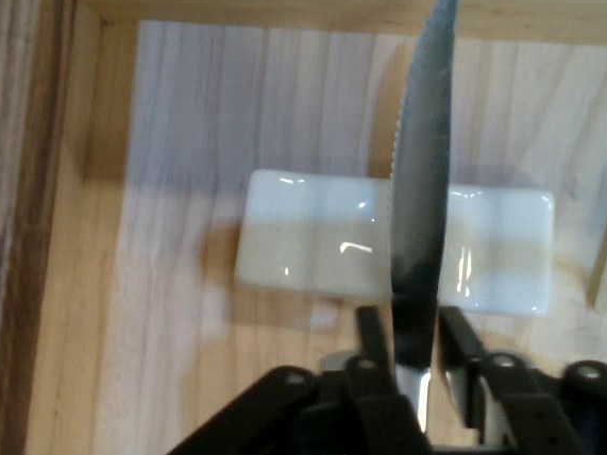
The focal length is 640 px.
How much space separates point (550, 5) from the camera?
198mm

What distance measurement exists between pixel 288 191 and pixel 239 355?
2.60 inches

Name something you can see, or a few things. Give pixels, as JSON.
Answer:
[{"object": "silver table knife", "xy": [421, 189]}]

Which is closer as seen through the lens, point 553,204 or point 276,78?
point 553,204

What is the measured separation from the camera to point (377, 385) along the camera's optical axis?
0.418ft

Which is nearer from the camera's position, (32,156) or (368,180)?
(32,156)

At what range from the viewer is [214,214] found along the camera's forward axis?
244mm

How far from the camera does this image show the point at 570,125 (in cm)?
22.6

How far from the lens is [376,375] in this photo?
0.434 feet

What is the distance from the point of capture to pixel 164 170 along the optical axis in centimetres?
24.8

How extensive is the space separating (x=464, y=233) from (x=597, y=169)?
2.13 inches

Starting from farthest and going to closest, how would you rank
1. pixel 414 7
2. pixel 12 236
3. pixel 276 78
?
pixel 276 78, pixel 414 7, pixel 12 236

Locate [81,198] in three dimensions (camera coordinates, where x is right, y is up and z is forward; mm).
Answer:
(-87, 12, 253)

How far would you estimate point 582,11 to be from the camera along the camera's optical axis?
0.199 m

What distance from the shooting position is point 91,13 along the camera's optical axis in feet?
0.788

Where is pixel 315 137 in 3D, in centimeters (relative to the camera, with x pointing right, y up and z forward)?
(0.4, 3.3, 23.8)

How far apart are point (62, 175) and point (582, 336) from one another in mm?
175

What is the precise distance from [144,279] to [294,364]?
6.7cm
